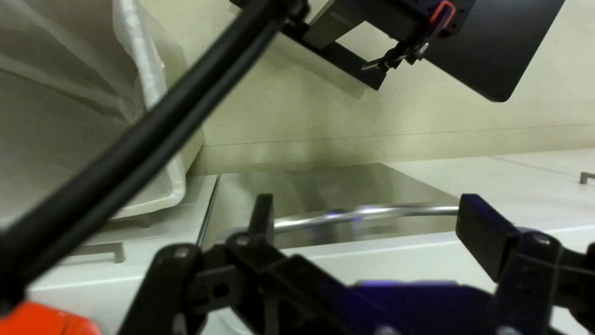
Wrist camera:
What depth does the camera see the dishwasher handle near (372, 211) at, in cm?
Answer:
59.0 centimetres
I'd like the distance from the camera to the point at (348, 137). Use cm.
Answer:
139.4 centimetres
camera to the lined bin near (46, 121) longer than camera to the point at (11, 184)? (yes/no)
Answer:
yes
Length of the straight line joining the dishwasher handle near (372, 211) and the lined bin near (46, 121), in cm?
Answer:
80.0 centimetres
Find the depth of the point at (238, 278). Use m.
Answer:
0.113 metres
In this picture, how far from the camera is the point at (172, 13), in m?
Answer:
1.186 metres
